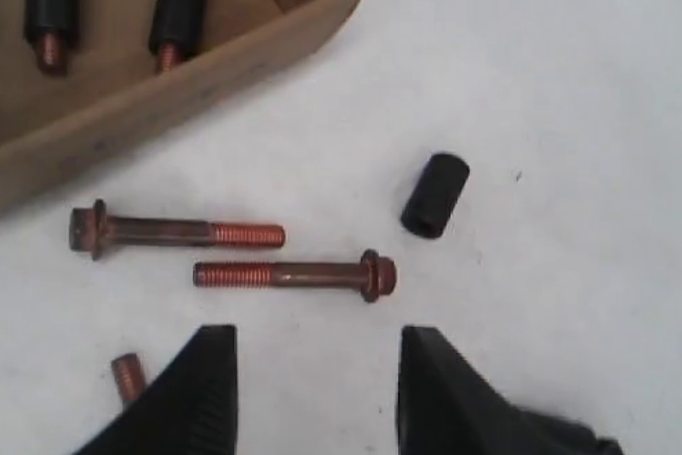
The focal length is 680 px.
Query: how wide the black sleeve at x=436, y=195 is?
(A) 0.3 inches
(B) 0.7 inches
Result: B
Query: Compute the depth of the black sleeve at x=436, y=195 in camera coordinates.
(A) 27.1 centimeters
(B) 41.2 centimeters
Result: A
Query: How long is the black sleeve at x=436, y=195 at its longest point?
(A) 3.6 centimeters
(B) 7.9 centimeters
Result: A
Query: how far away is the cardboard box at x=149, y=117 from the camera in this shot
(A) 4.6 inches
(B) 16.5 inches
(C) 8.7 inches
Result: C
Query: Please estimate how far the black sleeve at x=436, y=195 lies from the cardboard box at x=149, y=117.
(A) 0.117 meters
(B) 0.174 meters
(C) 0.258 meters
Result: A
